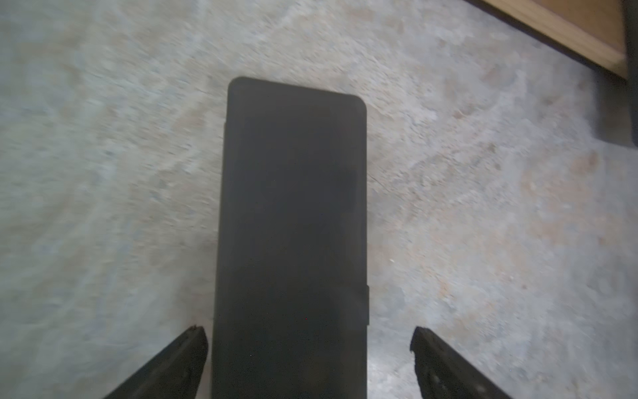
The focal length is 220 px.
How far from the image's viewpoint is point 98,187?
105mm

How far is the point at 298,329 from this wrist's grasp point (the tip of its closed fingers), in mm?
8

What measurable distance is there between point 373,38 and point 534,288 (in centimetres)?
19.4

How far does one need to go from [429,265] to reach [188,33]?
18.6 cm

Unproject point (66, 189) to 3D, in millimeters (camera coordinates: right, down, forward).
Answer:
(-112, -8, 102)

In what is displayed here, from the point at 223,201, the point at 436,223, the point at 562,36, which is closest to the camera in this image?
the point at 223,201

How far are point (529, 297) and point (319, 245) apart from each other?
161 mm

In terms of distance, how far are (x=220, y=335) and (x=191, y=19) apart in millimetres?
150

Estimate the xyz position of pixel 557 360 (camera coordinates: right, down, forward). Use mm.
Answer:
(173, 99, 156)

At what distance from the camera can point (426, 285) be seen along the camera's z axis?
13.8 cm

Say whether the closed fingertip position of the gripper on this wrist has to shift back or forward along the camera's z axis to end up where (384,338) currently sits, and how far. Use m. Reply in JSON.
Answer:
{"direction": "forward", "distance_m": 0.034}

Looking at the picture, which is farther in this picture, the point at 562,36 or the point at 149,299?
the point at 562,36

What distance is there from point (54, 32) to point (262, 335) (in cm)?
16.4

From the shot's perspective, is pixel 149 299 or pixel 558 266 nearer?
pixel 149 299

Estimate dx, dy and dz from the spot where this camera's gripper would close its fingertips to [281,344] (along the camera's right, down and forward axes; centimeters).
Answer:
(-1.3, 0.6, 0.4)

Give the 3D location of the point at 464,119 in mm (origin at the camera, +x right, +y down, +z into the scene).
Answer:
(107, -58, 155)

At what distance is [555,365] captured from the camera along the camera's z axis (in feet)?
0.507

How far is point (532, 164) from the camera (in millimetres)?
165

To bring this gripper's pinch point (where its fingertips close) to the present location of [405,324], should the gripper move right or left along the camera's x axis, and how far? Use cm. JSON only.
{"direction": "right", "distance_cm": 5.6}

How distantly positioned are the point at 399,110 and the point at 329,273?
0.107 m

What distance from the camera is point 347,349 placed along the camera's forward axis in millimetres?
106

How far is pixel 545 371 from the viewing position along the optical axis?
152 millimetres

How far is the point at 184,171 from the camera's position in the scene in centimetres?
11.4

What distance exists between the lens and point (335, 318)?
0.106 m

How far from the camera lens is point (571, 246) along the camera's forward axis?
16.7 cm

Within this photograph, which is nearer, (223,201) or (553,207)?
(223,201)

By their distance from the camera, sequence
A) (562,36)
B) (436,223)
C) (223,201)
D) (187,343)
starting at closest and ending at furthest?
(187,343) → (223,201) → (436,223) → (562,36)
